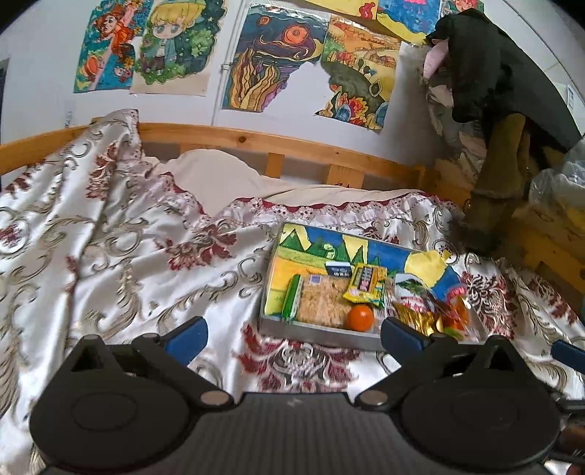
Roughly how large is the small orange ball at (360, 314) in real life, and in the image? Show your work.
Real span ≈ 3.3 cm
Edge pixels: (359, 331), (362, 304)
Span in pixels = √((362 - 359)² + (331 - 304)²) = 27 px
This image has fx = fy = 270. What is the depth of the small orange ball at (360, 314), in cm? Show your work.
Depth = focal length × real span / span in pixels = 270 × 3.3 / 27 = 33.0 cm
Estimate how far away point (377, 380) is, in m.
0.294
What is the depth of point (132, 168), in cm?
52.3
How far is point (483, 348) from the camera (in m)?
0.074
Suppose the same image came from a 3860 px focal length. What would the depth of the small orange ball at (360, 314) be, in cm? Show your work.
Depth = focal length × real span / span in pixels = 3860 × 3.3 / 27 = 471.8 cm
